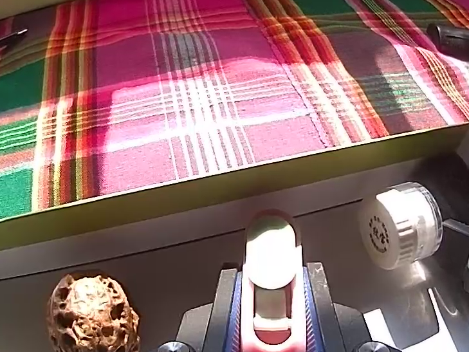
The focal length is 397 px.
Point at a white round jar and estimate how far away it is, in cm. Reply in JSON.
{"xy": [401, 225], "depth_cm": 11.7}
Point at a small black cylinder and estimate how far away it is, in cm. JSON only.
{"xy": [455, 39], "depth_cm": 22.4}
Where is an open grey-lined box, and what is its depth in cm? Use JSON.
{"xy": [168, 188], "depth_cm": 11.3}
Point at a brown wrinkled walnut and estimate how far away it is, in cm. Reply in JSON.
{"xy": [92, 327], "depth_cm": 9.2}
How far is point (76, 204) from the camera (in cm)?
10.5
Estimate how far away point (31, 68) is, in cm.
18.9
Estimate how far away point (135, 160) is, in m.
0.157
